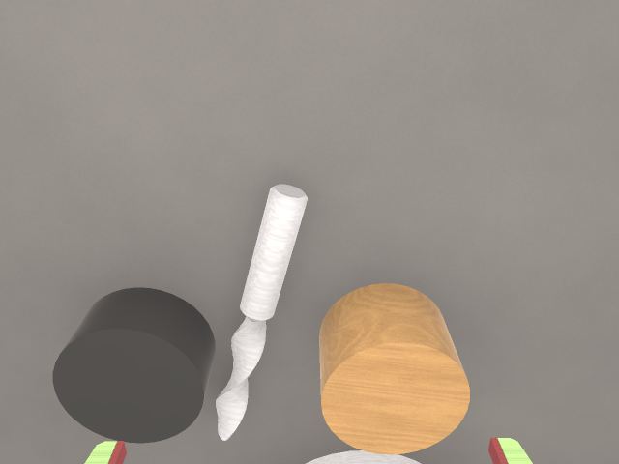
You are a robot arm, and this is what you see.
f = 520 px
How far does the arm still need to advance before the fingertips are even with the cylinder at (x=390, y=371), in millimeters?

~15 mm.

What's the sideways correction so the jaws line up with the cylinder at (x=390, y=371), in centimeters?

Right 2.5 cm.

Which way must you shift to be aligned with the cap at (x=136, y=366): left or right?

Left.

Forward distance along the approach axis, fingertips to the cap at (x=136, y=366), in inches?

~1.0 in.

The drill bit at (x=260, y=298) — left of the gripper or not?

Yes.

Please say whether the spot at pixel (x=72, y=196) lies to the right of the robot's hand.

No.

